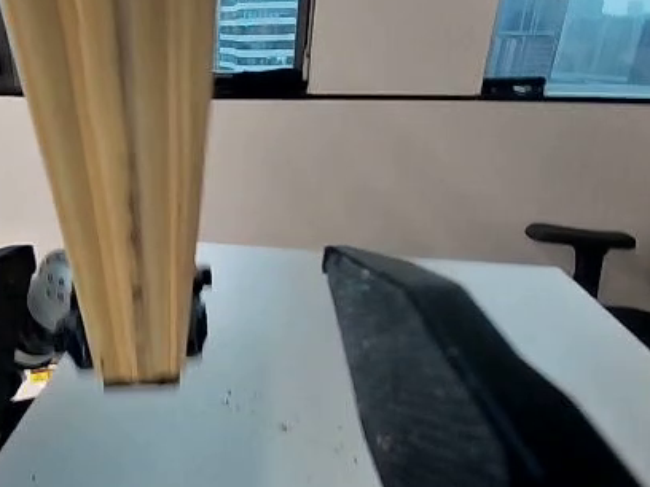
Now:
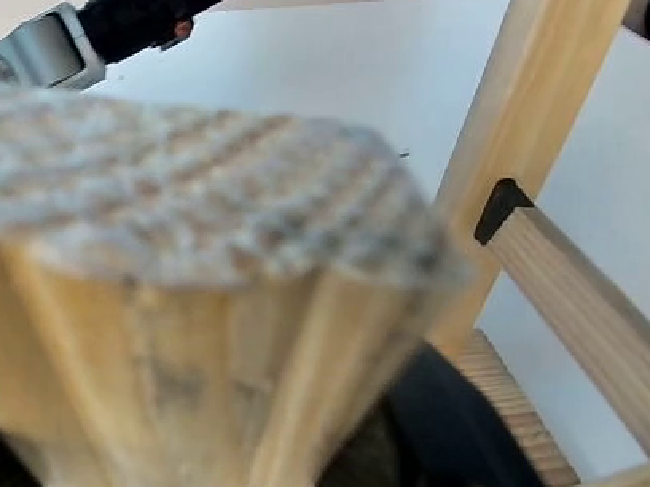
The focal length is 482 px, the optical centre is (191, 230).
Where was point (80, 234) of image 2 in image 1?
out of view
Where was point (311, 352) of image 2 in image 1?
out of view
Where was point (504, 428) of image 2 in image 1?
on the gripper
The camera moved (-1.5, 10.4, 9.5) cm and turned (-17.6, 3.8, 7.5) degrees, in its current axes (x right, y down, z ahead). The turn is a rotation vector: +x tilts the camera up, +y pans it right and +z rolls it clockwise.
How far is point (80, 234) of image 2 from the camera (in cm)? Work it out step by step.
Same point in image 1: out of view, so can't triangulate
Depth by eye: about 5.3 cm
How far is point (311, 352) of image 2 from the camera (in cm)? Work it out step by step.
Same point in image 1: out of view, so can't triangulate
Depth by eye: about 5.9 cm
